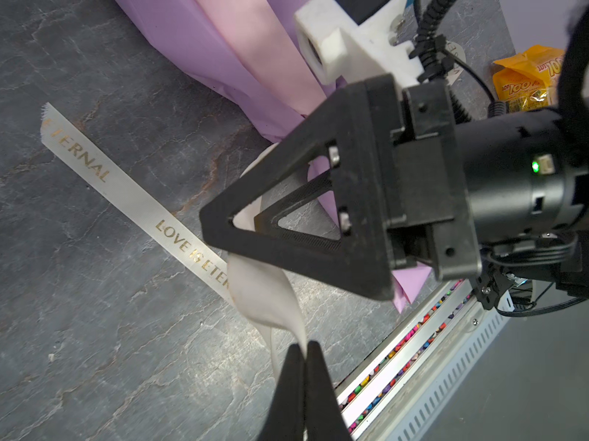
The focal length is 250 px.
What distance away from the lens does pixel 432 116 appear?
0.081 metres

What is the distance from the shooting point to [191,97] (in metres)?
0.247

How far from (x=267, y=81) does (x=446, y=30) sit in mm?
370

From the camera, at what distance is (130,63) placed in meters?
0.229

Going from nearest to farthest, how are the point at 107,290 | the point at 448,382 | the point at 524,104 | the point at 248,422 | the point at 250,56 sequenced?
the point at 250,56
the point at 107,290
the point at 248,422
the point at 448,382
the point at 524,104

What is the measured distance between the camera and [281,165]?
9.3 cm

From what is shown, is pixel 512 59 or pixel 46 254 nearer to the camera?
pixel 46 254

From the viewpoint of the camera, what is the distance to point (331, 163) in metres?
0.086

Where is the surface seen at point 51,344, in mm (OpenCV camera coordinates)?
(-193, 93, 203)

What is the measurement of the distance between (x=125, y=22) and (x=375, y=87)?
0.270 m

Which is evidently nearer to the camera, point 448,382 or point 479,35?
point 448,382

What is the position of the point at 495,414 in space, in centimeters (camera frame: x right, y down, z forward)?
(31.8, 28.7, 39.0)

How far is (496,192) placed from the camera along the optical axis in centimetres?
9.7

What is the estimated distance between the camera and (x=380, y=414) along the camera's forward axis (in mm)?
315

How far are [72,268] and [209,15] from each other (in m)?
0.216

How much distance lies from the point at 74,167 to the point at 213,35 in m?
0.155

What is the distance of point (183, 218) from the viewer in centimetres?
24.0
